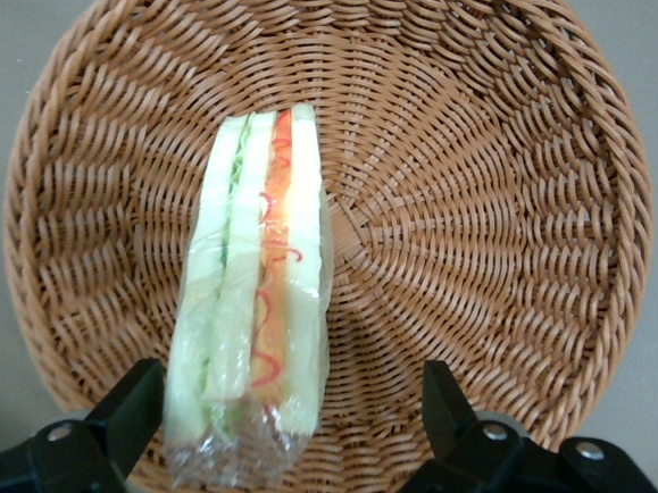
<question>Along the gripper's pointing direction, would the basket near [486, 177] lie beyond a 3.3cm advance?</question>
<answer>yes</answer>
<question>What left-right shift would put the TCP in line with the basket? (Unit: centimeters) Leave out the unit. Positive means right.</question>
<answer>9.6</answer>
<question>Determine the vertical component, in the gripper camera image, of the basket's offset from the gripper's pointing line. (Unit: centimeters) Leave out the unit. Count down as positive.</question>
<answer>-6.5</answer>
